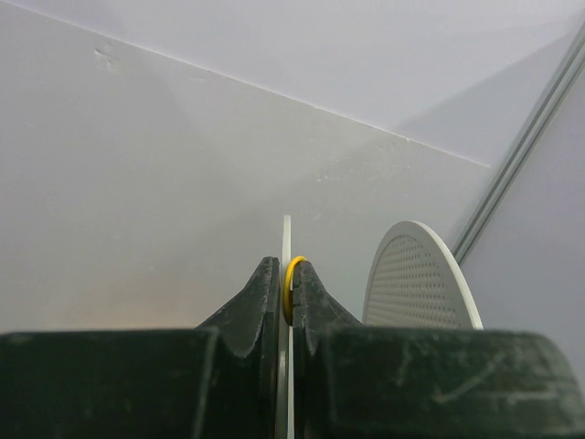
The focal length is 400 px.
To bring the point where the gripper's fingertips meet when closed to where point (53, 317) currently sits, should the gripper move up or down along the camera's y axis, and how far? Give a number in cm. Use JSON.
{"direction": "down", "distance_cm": 14.9}

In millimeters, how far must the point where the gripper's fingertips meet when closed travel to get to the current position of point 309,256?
674

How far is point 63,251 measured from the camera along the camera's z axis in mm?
618

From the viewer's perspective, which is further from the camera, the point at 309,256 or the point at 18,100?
the point at 309,256

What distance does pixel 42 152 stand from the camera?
542mm

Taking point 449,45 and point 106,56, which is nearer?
point 106,56

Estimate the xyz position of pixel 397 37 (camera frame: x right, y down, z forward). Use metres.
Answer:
(0.176, -0.306, 0.665)

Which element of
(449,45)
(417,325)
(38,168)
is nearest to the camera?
(417,325)

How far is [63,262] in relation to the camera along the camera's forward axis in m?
0.627

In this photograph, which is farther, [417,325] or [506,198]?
[506,198]

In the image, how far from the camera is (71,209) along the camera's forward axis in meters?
0.594

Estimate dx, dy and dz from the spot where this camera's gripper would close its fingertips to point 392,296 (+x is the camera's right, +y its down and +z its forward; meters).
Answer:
(0.054, 0.020, 0.051)

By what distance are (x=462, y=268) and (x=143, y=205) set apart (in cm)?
76.5

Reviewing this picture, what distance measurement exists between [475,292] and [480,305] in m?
0.034

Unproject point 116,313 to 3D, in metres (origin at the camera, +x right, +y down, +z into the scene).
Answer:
(-0.319, 0.170, 0.710)

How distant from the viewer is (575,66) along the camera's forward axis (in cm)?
81.2

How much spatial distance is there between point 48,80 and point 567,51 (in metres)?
0.955

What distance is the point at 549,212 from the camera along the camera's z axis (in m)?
0.824

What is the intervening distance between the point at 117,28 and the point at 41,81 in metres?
0.119

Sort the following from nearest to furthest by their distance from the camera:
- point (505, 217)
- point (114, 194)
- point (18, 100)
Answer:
point (18, 100)
point (114, 194)
point (505, 217)

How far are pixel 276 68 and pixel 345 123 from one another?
6.47 inches

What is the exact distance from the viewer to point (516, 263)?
0.869 m

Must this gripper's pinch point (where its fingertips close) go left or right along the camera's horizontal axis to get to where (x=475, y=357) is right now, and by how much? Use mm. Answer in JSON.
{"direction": "right", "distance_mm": 18}

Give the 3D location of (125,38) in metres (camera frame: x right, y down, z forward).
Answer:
(-0.221, -0.239, 0.519)

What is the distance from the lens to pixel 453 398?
3.0cm

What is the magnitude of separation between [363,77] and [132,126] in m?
0.385

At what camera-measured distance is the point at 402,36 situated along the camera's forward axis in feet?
2.188
